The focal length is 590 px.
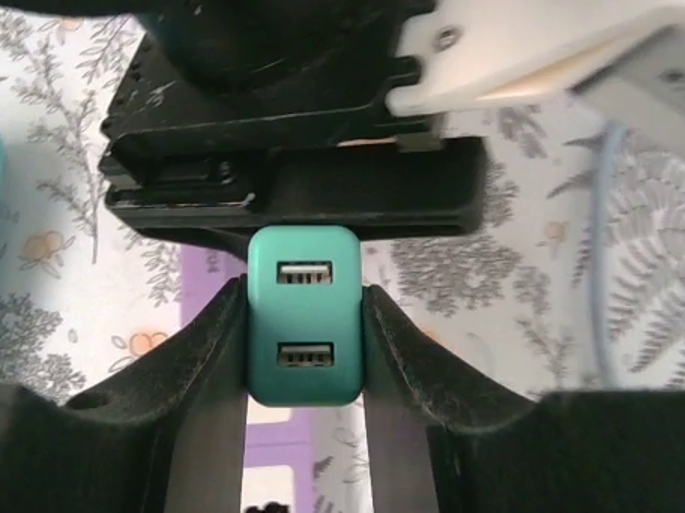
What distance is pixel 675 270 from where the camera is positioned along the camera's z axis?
29.0 cm

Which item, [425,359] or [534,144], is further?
[534,144]

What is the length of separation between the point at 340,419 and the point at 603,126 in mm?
189

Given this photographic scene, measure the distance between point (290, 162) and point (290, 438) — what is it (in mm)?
124

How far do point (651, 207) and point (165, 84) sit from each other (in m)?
0.245

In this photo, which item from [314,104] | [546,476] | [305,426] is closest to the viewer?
[546,476]

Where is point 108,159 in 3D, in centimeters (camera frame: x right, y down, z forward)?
(-5.9, -2.4, 14.5)

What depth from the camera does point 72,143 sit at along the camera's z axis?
0.835 feet

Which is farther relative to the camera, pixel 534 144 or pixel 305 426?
pixel 534 144

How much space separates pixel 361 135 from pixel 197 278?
0.134 metres

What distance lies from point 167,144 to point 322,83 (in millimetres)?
43

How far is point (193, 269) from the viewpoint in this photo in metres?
0.238

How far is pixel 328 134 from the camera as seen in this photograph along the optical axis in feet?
0.409

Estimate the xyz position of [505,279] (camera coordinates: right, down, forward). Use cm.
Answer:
(7.5, 1.0, 27.7)

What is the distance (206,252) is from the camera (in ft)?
0.773

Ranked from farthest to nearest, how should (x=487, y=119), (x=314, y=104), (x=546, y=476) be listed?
(x=487, y=119), (x=314, y=104), (x=546, y=476)

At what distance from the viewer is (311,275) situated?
131mm

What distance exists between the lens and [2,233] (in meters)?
0.247

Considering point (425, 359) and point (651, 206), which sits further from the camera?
point (651, 206)

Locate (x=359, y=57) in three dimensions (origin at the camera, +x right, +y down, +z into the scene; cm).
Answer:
(0.4, -4.2, 12.1)

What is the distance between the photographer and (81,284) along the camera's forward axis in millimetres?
250

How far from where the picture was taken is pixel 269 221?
0.141 meters

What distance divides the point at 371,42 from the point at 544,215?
186mm
